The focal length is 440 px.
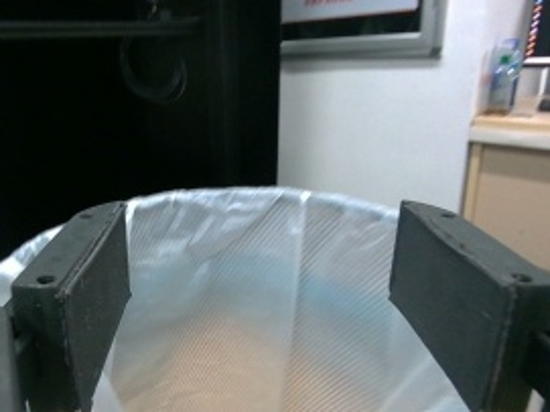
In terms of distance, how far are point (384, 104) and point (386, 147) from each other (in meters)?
0.137

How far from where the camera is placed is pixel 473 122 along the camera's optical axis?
1332 millimetres

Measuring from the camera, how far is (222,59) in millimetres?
1227

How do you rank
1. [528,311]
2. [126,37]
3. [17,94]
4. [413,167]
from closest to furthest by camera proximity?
[528,311]
[17,94]
[126,37]
[413,167]

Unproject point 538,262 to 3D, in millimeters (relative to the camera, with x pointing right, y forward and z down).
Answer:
(744, 1343, 161)

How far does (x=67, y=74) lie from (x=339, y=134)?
90.8cm

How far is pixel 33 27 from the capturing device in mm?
992

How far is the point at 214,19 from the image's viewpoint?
119.4cm

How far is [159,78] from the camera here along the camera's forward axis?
4.296ft

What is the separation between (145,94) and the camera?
49.82 inches

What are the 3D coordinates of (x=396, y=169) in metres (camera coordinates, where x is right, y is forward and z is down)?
(0.391, 1.492, -0.120)

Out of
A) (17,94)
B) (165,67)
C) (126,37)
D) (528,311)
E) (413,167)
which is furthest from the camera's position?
(413,167)

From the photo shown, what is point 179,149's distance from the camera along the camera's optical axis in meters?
1.430

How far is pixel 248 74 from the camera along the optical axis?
1.352 meters

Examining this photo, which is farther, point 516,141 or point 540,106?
point 540,106

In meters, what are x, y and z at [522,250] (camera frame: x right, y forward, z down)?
(0.708, 1.359, 0.129)

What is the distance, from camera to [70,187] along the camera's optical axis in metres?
1.188

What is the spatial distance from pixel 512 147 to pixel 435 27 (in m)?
0.399

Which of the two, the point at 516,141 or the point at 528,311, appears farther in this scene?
the point at 516,141

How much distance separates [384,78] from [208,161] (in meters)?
0.639

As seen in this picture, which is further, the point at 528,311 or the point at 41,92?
the point at 41,92

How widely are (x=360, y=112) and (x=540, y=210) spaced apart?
59.1cm

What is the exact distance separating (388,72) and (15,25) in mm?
1062
